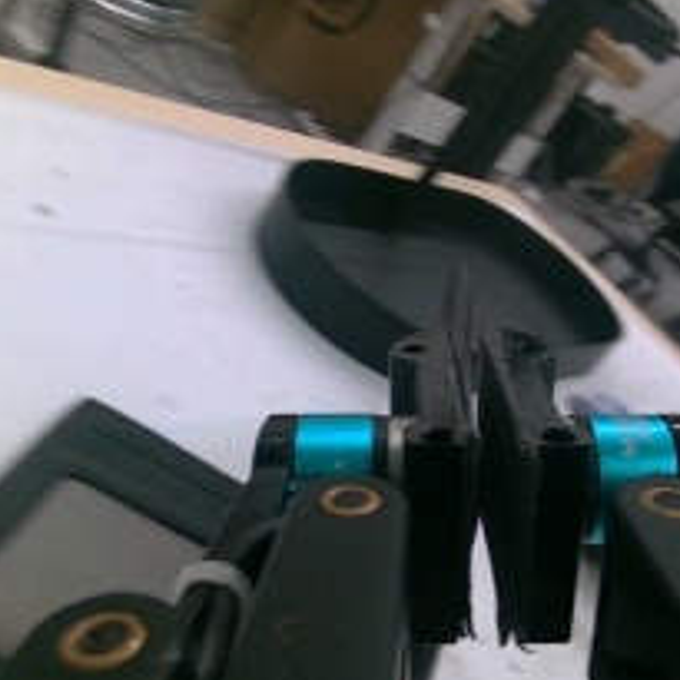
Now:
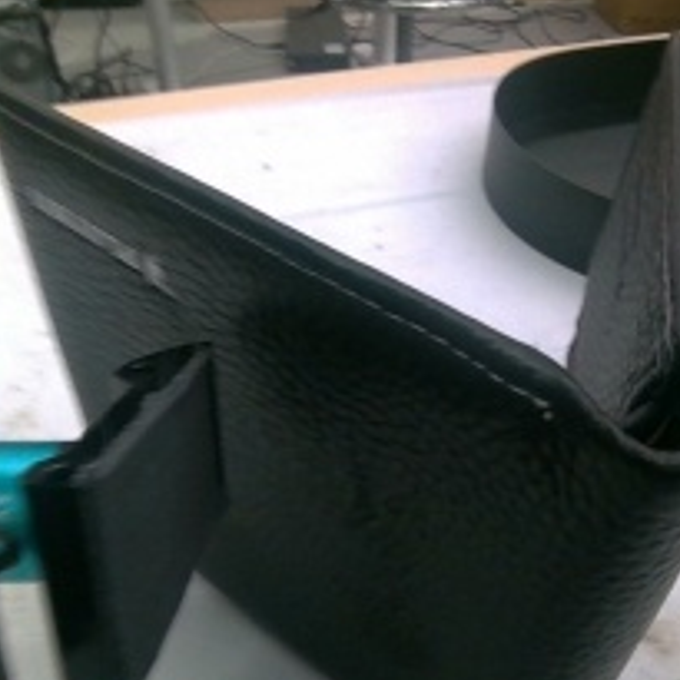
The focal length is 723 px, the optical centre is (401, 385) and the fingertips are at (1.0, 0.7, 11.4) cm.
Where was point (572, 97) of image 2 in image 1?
[324, 197]
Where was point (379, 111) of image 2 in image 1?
[157, 148]
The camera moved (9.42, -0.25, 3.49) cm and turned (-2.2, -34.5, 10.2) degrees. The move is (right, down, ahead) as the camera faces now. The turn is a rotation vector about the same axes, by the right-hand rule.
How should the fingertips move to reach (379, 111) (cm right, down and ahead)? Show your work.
Match in image 1: (157, 148)
Lens distortion: small
Without the rotation = (157, 148) rotated by (2.2, 34.5, -10.2) degrees = (563, 131)
Shift in x = 563 − 379 = 184 px
Pixels from centre = 563 − 401 = 162 px
Depth = (focal length × move right − pixels from centre × move ahead) ÷ shift = (723 × 9.42 − 162 × 3.49) ÷ 184 = (6810.66 − 565.38) ÷ 184 = 6245.28 ÷ 184 = 33.9 cm
Right of the camera = (x − centre x) × depth ÷ focal length = (379 − 401) × 33.9 ÷ 723 = -1.0 cm
Down from the camera = (y − centre y) × depth ÷ focal length = (111 − 385) × 33.9 ÷ 723 = -12.8 cm
Offset = (right, down, depth) − fingertips = (-1.0, -12.8, 33.9) − (1.0, 0.7, 11.4) = (-2.0, -13.5, 22.5) cm
Would the fingertips close on that exact spot? no
